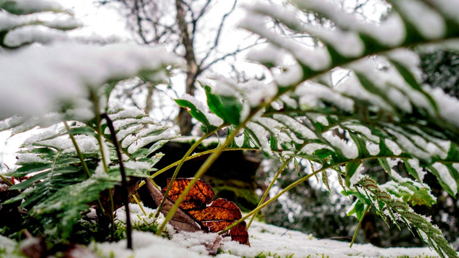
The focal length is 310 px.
Q: Is the thin dark twig at 122,178 at a shallower depth than the spot at 48,87?
A: No.
Q: Which one is more distant from the lens: the spot at 90,68 or the spot at 291,104?
A: spot at 291,104
Q: what is distance of the spot at 406,8 to the camera
Use cm. Digits only.
A: 13.2
Q: What distance is there between the spot at 291,104 and the thin dark twig at 122,178 (cm)? Digits only.
A: 11.8
Q: Can you measure the spot at 406,8 to the spot at 90,68 (cm)? Digits only.
A: 14.5
